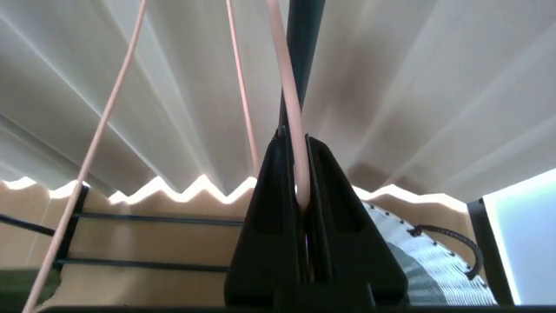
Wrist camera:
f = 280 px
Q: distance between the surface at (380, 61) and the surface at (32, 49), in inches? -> ~22 in
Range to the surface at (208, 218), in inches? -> ~39 in
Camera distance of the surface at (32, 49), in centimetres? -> ~42 cm
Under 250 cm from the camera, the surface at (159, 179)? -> Yes
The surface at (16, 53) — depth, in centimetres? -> ~42 cm
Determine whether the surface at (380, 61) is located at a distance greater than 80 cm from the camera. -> No
